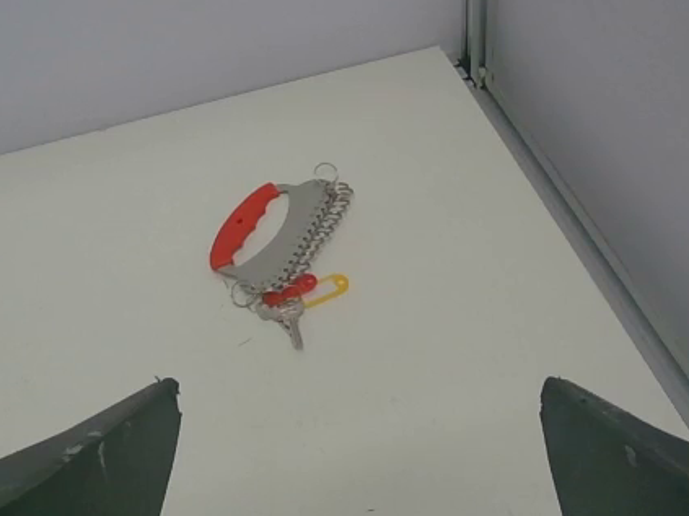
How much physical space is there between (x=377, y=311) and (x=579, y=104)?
0.854 ft

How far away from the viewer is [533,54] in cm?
63.1

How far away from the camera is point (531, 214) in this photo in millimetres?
551

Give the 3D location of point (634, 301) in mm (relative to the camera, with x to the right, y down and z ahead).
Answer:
(232, 35, 499)

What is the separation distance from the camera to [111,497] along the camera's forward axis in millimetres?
107

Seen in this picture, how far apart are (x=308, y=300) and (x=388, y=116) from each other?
247mm

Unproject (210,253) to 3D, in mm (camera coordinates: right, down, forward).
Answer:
(-119, -4, 574)

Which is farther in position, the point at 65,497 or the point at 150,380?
the point at 150,380

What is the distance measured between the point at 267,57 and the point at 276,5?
5.8 cm

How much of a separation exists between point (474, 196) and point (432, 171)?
53 millimetres

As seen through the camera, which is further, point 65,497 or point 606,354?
point 606,354

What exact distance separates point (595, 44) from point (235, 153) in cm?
35.4

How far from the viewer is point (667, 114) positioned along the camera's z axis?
44.7 centimetres

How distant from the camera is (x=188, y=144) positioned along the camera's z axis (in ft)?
2.276

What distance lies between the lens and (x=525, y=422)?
0.421 meters

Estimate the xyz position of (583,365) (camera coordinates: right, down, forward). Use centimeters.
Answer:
(17.1, 7.7, 44.3)

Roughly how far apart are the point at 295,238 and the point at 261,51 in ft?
0.868

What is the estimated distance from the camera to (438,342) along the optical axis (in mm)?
476

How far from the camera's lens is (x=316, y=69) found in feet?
2.477

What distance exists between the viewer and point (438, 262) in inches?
20.84

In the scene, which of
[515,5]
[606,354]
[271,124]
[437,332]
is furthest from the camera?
[271,124]

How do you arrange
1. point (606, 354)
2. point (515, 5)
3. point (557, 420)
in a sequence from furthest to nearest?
point (515, 5)
point (606, 354)
point (557, 420)

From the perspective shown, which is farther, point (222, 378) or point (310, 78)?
point (310, 78)
